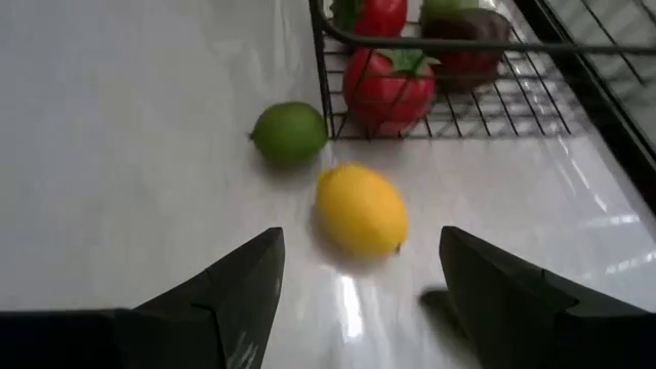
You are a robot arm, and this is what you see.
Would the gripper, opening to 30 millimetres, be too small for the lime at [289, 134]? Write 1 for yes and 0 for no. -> 1
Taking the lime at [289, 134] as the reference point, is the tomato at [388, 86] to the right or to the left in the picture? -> right
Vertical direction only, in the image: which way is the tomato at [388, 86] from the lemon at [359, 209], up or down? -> up
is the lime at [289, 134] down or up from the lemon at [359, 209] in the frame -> up
